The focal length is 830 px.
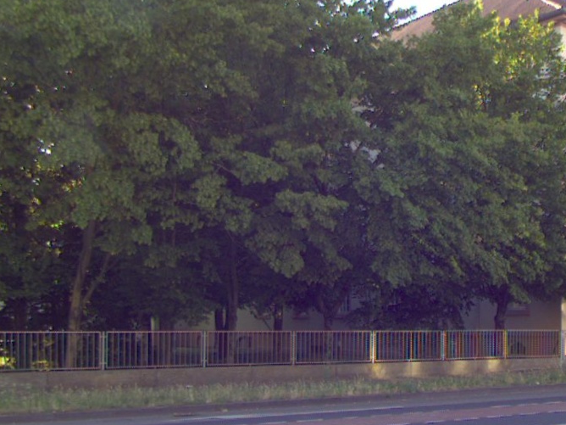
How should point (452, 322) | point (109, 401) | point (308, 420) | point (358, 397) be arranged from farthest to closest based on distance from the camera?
point (452, 322) > point (358, 397) > point (109, 401) > point (308, 420)

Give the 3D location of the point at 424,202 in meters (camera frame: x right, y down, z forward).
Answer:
(3.38, -0.23, 19.77)

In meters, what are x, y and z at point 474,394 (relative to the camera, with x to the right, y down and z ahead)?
(3.94, 3.56, 16.52)

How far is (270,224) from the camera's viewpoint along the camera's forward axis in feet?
66.8

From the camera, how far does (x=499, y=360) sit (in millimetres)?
24472

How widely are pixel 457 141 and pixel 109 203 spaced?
7.73 meters

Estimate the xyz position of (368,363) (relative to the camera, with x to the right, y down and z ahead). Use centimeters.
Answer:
(233, 393, 2233)

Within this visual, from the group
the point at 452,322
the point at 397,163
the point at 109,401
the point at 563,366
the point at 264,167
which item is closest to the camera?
the point at 109,401

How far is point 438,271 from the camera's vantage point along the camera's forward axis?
22.3m

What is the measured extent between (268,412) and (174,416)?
1.52m

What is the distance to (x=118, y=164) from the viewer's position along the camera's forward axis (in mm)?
18477

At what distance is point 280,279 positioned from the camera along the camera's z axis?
21355 mm

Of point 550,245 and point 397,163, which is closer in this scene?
point 397,163

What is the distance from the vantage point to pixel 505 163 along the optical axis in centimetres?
2510

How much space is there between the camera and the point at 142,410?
1503cm

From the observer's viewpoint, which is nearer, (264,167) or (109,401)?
(109,401)

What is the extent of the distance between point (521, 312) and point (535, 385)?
1388cm

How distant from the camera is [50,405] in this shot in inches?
586

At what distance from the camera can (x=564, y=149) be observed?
2536 centimetres

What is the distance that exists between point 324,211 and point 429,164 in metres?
2.58

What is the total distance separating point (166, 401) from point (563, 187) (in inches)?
556

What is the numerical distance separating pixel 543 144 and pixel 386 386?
9.51 metres
